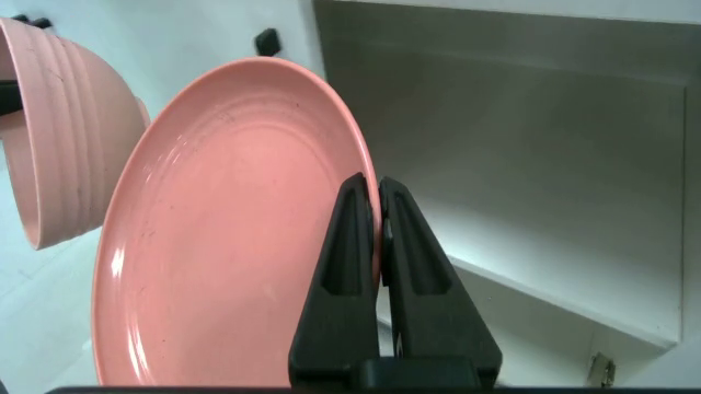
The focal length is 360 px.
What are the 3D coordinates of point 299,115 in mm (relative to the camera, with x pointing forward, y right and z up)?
(156, -22, 37)

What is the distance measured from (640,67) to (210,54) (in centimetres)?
62.4

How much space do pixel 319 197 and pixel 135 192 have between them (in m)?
0.116

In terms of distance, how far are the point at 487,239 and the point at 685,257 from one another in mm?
196

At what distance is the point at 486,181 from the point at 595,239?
14.4cm

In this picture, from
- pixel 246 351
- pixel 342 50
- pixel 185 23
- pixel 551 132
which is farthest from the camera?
pixel 342 50

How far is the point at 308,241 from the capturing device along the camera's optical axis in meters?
0.149

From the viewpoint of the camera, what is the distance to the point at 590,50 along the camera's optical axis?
58.3 centimetres

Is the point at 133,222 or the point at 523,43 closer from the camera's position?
the point at 133,222

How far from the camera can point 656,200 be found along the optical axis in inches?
16.64

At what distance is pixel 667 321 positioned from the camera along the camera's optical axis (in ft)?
1.148

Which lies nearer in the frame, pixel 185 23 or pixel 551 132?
pixel 185 23

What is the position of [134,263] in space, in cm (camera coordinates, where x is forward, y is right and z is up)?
(19.2, -11.6, -3.4)

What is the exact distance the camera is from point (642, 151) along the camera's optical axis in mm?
468

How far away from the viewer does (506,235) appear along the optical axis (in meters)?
0.439

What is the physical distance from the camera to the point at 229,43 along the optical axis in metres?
0.340

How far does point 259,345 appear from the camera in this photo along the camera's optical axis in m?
0.152

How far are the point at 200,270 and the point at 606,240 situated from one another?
1.423 ft

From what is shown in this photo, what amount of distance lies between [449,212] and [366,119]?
0.769 feet

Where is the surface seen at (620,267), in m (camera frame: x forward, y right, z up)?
(0.387, 0.294, -0.073)

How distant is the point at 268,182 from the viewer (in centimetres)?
16.5

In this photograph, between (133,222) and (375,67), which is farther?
(375,67)

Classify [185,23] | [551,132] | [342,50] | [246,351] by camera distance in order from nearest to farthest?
[246,351] < [185,23] < [551,132] < [342,50]
